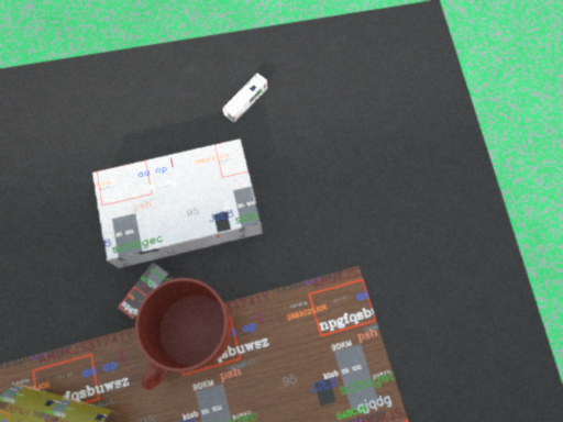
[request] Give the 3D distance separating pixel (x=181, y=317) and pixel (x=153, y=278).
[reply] roughly 5.2 centimeters
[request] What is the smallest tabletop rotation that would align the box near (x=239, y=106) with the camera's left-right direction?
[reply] roughly 49°
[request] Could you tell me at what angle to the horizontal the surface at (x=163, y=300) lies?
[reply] roughly 88°
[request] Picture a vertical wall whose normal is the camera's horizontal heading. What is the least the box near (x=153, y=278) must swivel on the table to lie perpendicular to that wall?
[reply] roughly 35°
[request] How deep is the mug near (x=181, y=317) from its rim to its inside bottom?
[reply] roughly 8.3 centimeters
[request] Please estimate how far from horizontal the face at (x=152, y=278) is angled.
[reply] roughly 0°
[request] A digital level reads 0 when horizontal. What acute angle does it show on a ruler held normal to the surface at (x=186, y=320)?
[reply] roughly 90°
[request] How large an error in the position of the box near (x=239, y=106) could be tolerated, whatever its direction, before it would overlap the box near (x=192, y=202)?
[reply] roughly 4.3 centimeters
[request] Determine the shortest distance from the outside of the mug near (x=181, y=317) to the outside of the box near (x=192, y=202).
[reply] roughly 4.7 centimeters
